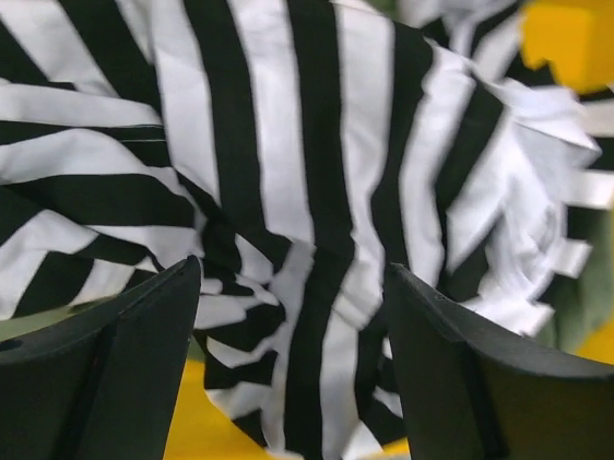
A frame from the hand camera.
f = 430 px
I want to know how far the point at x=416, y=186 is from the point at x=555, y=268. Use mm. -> Best guess: 104 mm.
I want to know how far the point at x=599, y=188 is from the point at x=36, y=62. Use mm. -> Best guess: 266 mm.
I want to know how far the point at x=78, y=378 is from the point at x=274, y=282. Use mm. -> Best guess: 140 mm.
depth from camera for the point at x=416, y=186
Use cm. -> Close to 19.2 cm.
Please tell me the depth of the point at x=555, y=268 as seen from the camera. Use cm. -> Estimated at 23.3 cm.
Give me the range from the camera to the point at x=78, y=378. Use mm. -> I'd say 74 mm.
